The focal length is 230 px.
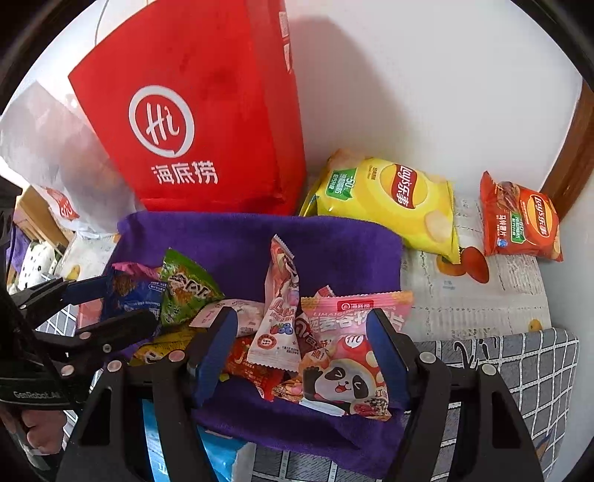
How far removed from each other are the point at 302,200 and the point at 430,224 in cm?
15.4

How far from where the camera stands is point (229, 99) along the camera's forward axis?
0.137 m

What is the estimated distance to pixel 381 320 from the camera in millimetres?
98

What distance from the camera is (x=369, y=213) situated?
228 millimetres

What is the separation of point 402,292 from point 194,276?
0.181 metres

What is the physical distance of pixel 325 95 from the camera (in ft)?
0.740

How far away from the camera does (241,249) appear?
250mm

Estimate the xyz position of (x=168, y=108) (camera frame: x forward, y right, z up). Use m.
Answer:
(0.145, -0.117, 0.126)

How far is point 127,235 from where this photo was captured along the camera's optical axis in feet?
0.818

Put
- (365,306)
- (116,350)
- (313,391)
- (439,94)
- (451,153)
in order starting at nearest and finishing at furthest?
(116,350), (313,391), (365,306), (439,94), (451,153)

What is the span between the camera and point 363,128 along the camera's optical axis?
0.253m

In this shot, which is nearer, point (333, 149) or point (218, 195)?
point (218, 195)

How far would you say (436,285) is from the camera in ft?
0.708

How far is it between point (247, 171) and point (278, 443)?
0.226 metres

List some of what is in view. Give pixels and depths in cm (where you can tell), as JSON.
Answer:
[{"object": "red paper bag", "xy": [208, 122], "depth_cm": 15.7}, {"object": "yellow chip bag", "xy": [390, 200], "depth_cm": 23.2}, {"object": "white strawberry packet", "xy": [277, 334], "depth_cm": 16.0}, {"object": "pink panda packet", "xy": [345, 375], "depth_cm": 11.9}, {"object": "orange chip bag", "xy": [520, 223]}, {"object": "blue snack packet", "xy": [134, 293], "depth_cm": 15.5}]

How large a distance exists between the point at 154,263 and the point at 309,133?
0.264 meters

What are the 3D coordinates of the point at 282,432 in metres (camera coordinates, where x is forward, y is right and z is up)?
(0.133, -0.015, -0.136)

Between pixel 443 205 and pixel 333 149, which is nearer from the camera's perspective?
pixel 443 205
